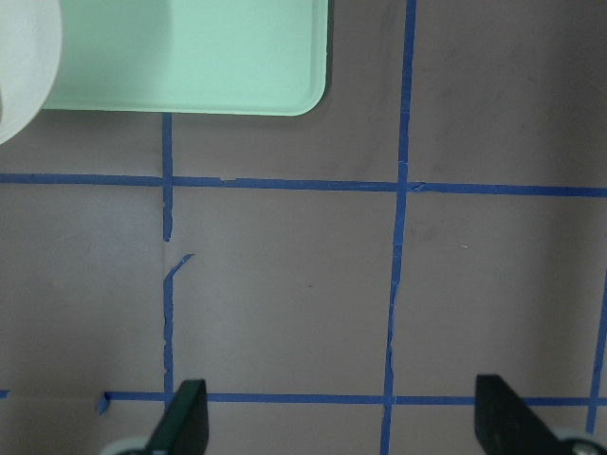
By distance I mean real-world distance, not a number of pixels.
Operator: Distance between point [24, 364] and point [550, 75] please
No need to be exact. Spell it out.
Robot: six hundred thirty-two millimetres
Operator: Point [420, 374] is less than 1000 millimetres from camera, true?
Robot: yes
Operator: What's the distance from my viewpoint to point [24, 364]? No need to be exact. Spell it out.
Robot: four hundred seventy-three millimetres
Operator: Work out how far point [286, 130] is from the camera's viewpoint. No need to be exact. Spell it out.
Robot: four hundred forty-eight millimetres
Operator: what is distance of point [550, 75] to the camera
No need to be exact. Spell it out.
Robot: four hundred forty-eight millimetres
Operator: Please give distance of point [301, 30] from point [11, 296]. No need to be exact. Spell it out.
Robot: four hundred six millimetres
Operator: Measure point [516, 207] to point [420, 374], straight line. No need to be exact. Spell it out.
Robot: two hundred nine millimetres
